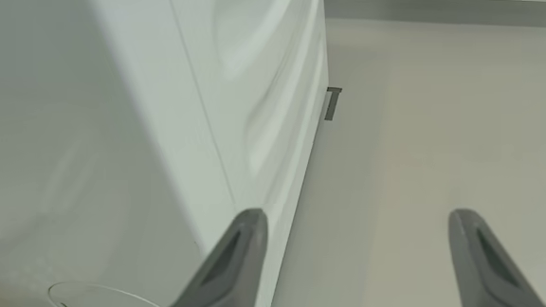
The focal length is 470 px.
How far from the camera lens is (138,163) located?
0.27 meters

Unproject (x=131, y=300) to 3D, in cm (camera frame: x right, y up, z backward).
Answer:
(-11.8, -12.3, -39.0)

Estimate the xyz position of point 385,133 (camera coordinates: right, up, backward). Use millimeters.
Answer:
(169, 32, -691)

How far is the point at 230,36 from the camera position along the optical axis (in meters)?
0.34

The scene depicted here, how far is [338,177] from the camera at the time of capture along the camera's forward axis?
63.3cm

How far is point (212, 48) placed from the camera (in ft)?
1.02

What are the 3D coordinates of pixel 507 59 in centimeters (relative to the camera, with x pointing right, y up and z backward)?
(41.5, 17.0, -79.7)

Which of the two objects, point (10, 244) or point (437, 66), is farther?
point (437, 66)

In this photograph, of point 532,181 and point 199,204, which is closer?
point 199,204

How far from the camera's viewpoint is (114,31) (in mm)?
215

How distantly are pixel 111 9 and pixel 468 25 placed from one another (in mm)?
839

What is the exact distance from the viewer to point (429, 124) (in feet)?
2.27

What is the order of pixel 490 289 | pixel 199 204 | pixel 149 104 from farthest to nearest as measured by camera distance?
pixel 199 204, pixel 149 104, pixel 490 289

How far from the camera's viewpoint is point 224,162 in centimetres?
33.5

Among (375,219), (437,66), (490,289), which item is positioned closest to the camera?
(490,289)

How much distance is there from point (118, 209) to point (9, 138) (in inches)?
2.70

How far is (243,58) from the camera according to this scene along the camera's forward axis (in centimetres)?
36.8

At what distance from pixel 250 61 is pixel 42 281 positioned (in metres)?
0.25

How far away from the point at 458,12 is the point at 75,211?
862 mm

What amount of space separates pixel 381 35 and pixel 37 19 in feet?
2.52

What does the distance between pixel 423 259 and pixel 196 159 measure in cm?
33.2

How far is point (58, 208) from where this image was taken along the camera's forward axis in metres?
0.31

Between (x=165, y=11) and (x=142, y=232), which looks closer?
(x=165, y=11)
